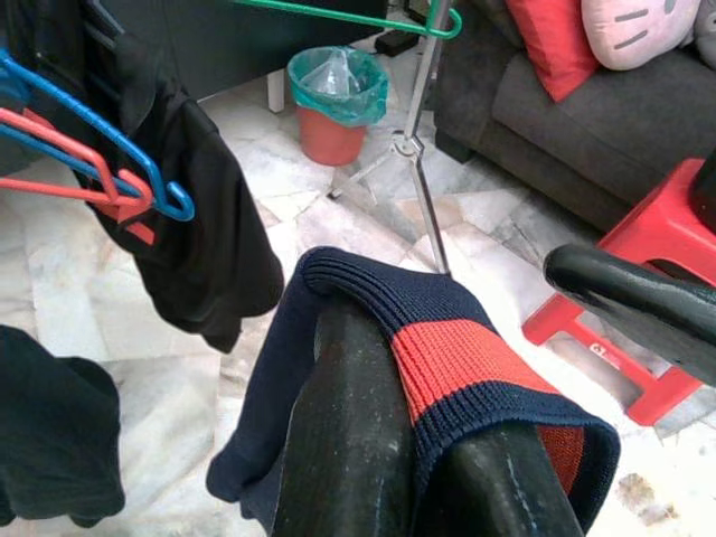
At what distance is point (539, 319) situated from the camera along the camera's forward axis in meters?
1.064

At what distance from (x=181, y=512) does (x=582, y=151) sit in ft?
3.920

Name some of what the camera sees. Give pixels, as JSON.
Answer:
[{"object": "black garment", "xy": [201, 212]}]

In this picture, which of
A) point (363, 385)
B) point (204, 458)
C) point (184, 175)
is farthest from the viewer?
point (204, 458)

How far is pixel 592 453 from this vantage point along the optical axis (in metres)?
0.073

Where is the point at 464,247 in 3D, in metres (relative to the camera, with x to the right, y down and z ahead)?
(0.292, -0.050, 1.263)

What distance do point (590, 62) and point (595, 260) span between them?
1130mm

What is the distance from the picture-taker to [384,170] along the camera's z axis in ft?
4.664

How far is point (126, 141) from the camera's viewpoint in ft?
1.259

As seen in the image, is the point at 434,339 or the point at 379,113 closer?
the point at 434,339

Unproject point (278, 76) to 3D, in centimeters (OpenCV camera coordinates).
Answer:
(-24.9, -58.2, 140.5)

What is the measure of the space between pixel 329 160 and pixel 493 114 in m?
0.488

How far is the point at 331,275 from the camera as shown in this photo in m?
0.087

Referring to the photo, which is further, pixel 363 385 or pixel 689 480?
pixel 689 480

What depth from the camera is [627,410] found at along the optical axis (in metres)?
1.027

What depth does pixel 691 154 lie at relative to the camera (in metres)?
1.012

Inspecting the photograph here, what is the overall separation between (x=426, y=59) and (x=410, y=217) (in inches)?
20.25

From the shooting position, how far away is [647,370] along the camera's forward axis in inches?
37.26
